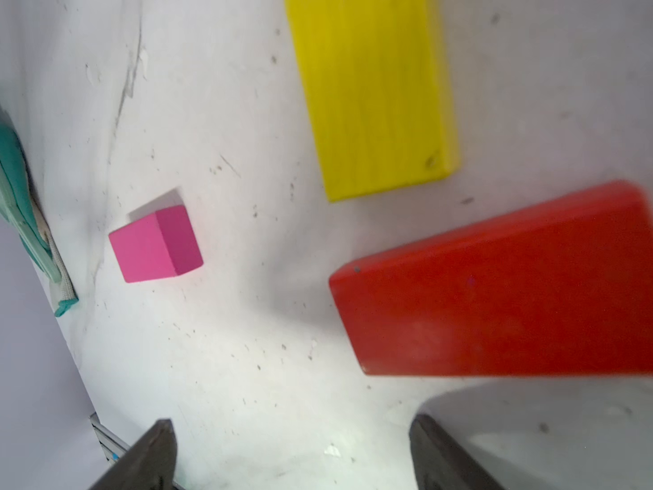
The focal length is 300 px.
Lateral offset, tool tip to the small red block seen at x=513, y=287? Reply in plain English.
Close to 4.5 cm right.
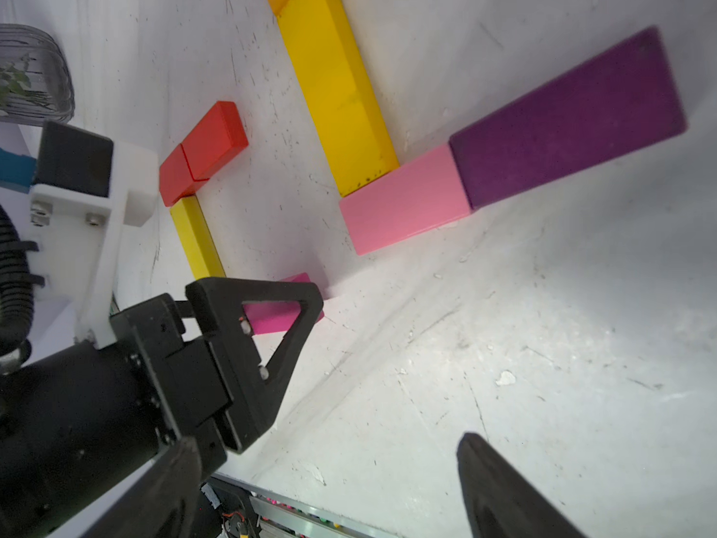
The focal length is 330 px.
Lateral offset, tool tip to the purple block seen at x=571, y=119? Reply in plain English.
Close to 7.6 cm right.
